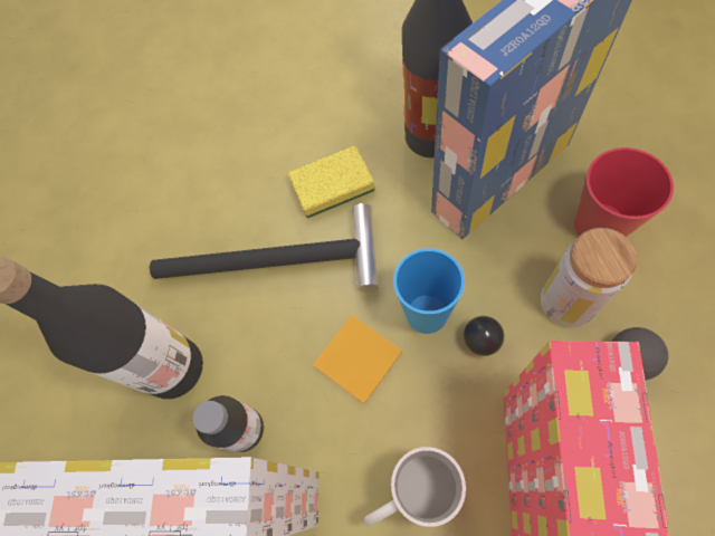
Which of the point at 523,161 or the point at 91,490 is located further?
the point at 523,161

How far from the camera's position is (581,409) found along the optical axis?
14.72 inches

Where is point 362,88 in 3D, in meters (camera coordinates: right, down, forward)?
(0.007, -0.262, 0.790)

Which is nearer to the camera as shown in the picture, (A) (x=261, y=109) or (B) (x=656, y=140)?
(B) (x=656, y=140)

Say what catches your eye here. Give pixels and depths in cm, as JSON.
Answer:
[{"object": "tile", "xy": [358, 359], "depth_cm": 63.3}, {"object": "jar", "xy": [588, 276], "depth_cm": 50.3}, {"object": "mug", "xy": [425, 488], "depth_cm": 57.2}, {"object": "hammer", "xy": [288, 256], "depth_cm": 67.1}]

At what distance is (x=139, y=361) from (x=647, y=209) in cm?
56.9

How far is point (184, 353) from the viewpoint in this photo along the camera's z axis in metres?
0.602

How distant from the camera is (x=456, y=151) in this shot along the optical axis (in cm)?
53.8

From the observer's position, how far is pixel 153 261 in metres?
0.687

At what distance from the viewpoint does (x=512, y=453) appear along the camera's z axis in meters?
0.547

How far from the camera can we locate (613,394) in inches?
14.78

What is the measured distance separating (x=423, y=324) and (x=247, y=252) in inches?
9.55

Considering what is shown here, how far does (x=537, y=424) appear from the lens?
43.1 centimetres

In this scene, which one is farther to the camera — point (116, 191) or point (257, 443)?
point (116, 191)

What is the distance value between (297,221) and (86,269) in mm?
289

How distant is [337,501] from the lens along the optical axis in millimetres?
579

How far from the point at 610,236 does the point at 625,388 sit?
18.8cm

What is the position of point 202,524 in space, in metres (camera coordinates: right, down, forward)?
(-0.096, 0.159, 0.336)
